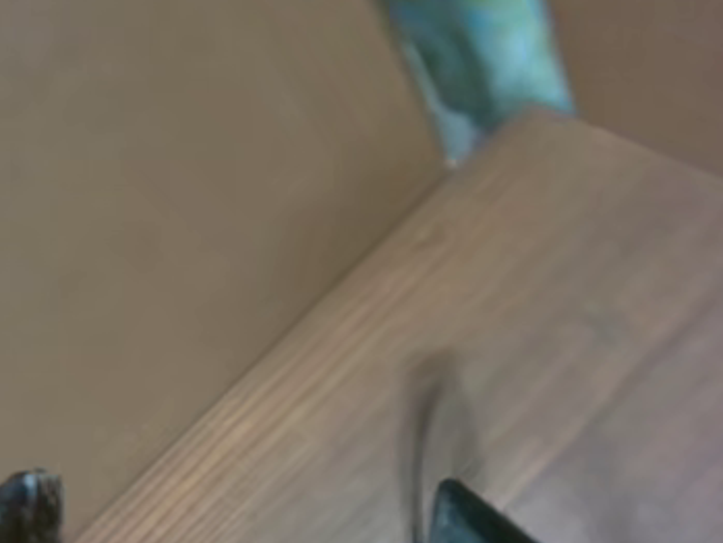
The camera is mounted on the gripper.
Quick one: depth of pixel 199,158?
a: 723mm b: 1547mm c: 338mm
c
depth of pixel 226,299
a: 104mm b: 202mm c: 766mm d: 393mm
d
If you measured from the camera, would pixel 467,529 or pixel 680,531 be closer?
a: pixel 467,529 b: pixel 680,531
a
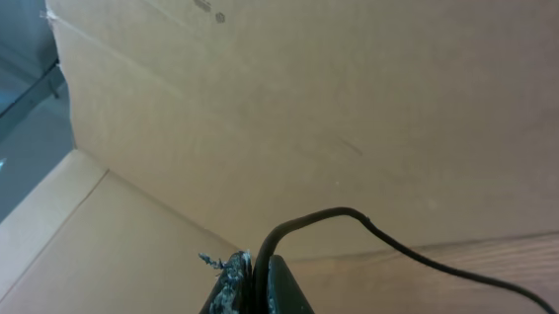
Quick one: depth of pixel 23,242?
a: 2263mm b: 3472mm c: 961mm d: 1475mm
c
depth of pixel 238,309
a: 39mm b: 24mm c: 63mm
c
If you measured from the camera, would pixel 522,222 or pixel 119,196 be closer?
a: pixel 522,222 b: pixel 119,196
a
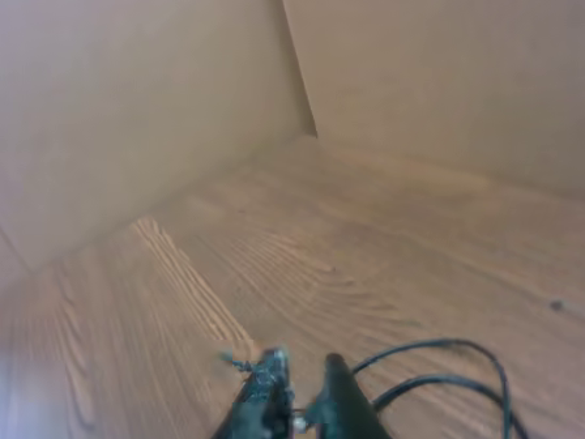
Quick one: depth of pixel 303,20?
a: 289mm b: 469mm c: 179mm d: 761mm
d
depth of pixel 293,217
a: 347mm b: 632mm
b
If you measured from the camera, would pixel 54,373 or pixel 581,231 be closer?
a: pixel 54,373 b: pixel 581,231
b
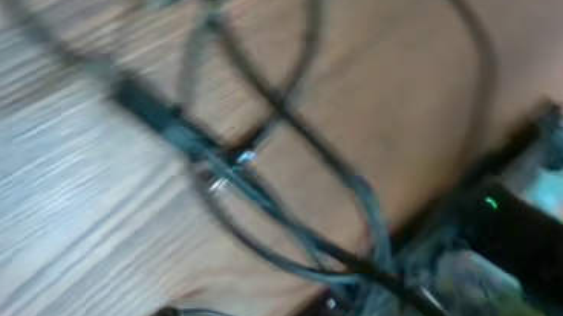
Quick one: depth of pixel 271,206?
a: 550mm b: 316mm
b
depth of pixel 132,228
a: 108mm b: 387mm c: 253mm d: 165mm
c
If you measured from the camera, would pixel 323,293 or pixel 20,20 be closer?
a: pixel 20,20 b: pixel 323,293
a
